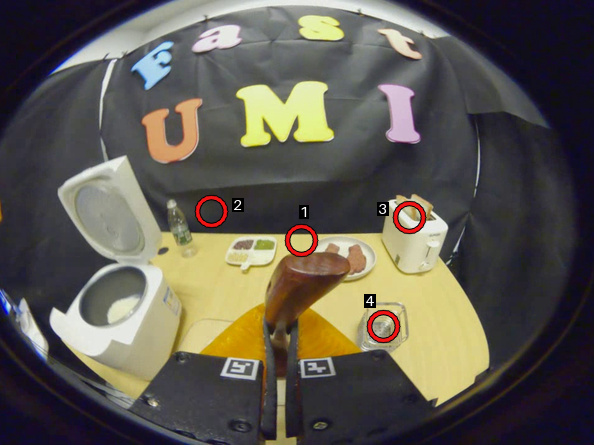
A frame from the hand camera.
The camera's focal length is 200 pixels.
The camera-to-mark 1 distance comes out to 700 mm.
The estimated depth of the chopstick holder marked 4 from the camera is 334 mm.
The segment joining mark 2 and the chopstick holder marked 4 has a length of 809 mm.
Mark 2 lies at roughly 831 mm from the camera.
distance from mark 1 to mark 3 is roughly 374 mm
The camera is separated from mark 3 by 478 mm.
